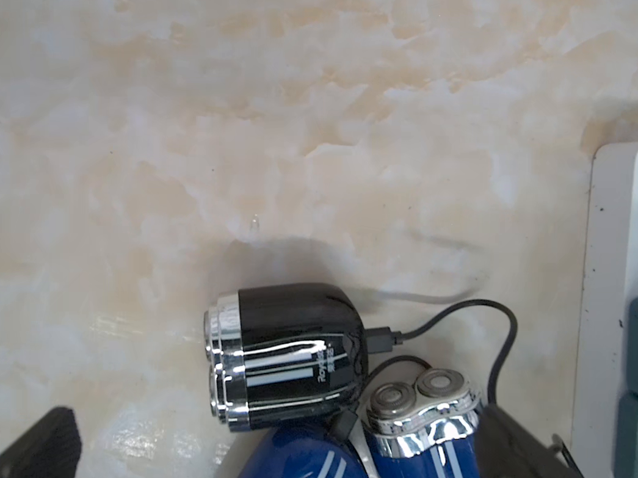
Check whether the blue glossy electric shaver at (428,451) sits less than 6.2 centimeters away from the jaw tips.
no
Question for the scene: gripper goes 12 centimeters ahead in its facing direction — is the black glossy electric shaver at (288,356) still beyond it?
no
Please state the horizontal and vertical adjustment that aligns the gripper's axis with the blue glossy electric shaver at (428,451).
6.3 centimeters to the right / 7.7 centimeters down
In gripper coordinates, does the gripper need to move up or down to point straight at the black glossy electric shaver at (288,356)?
down
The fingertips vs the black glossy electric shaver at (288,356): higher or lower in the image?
lower
